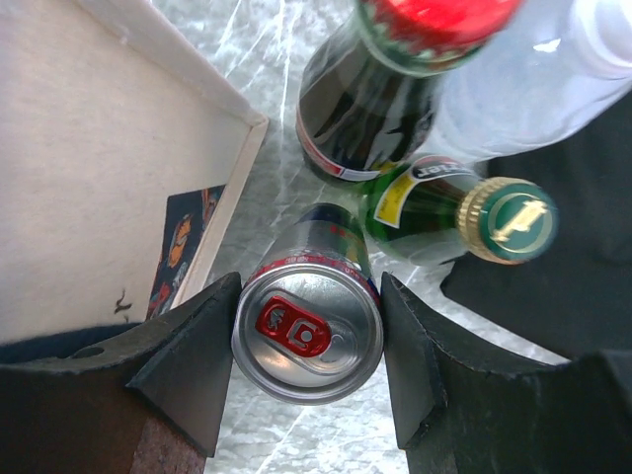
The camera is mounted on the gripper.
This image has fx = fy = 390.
**Question:** Estimate the distance from the camera to the spot at pixel 404,245.
**Answer:** 20.1 cm

**Question:** Which is closest to the camera between the spot at pixel 460,212 and the spot at pixel 602,154?
**Answer:** the spot at pixel 460,212

**Question:** Would the spot at pixel 328,394 be more than 20 cm from the camera in this shot? (Y/N)
**Answer:** N

**Question:** distance camera the spot at pixel 173,69
**Answer:** 13.1 cm

**Question:** Would you say the spot at pixel 305,403 sits under 20 cm away from the camera? (Y/N)
**Answer:** Y

**Question:** distance camera the spot at pixel 318,455
**Answer:** 32.8 cm

